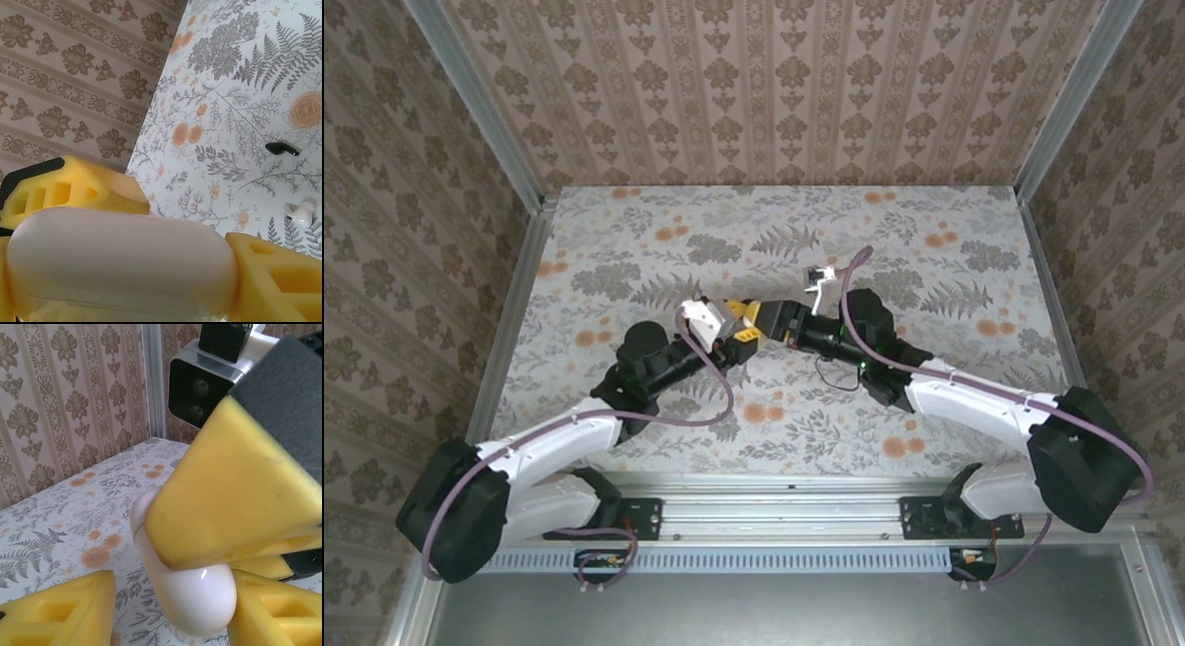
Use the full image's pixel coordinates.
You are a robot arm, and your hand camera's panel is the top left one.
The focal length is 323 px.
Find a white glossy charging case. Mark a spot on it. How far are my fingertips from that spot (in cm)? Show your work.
Where the fingertips would meet: at (120, 254), depth ≈ 9.3 cm
White glossy charging case: at (122, 256), depth ≈ 7.2 cm
Forward = object depth - fingertip depth = 7.2 - 9.3 = -2.1 cm
Right of the fingertips ≈ 0.0 cm
Down from the fingertips ≈ -0.8 cm
Total distance = sqrt(forward^2 + right^2 + down^2) = sqrt((-2.1)^2 + 0.0^2 + (-0.8)^2) = 2.2 cm
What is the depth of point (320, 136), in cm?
29.8
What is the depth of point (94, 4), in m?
0.682
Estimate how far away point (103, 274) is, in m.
0.071
